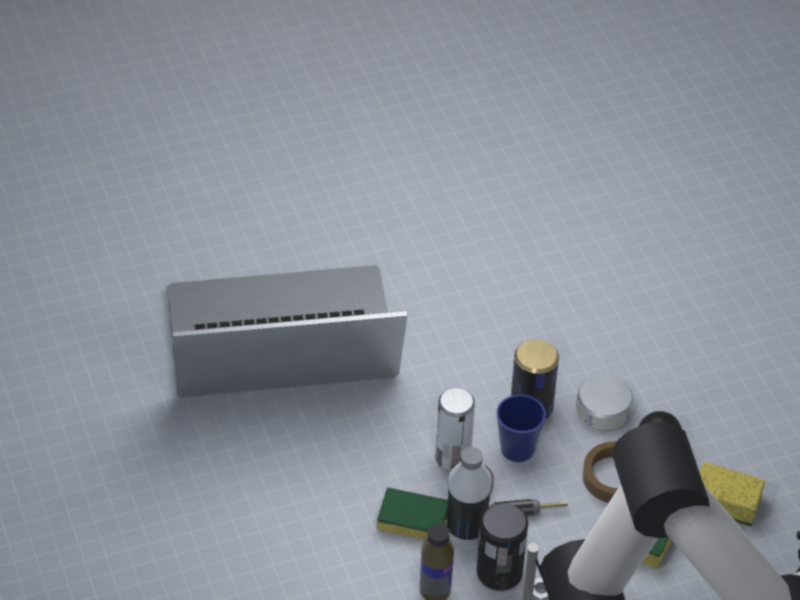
Input: Estimate the distance that separates the can at (604, 402) and the surface at (626, 495). Measure in meters. Reply in plain English.
Output: Around 0.54 m.
Input: depth from camera for the bottle at (467, 497)
Measure in meters. Reply in plain English.
Output: It's roughly 3.05 m from the lens.
Input: what's the real distance the sponge at (734, 491) to the bottle at (467, 497)
Measure in meters. Reply in plain English.
Output: They're about 0.40 m apart.
Input: The surface at (178, 194) or the surface at (450, 499): which one is farther away from the camera? Reply in plain English.
Output: The surface at (178, 194) is the farther one.
Input: Which sits in front relative to the camera, the surface at (626, 495) or the surface at (699, 463)? Reply in plain English.
Output: Looks like the surface at (626, 495).
Input: Estimate depth: the can at (604, 402). Measure in meters. Reply in plain English.
Output: Roughly 3.28 m.
